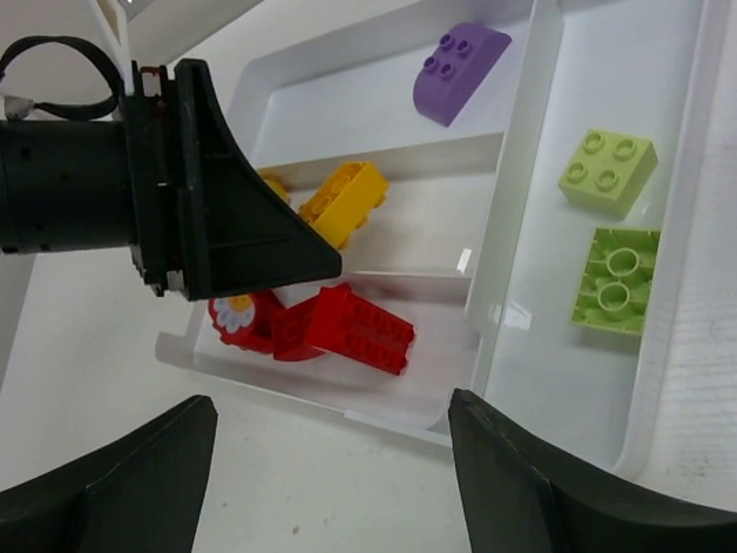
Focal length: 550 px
- camera range to the lime green brick near column 609, row 171: 0.250 metres
- the red lego near column 349, row 326 depth along approach from the gripper tips: 0.099 metres
- the lime green brick near column 609, row 171 L/R of the jaws: right
- the red lego near column 349, row 326 lateral offset from the fingertips: 0.005 metres to the right
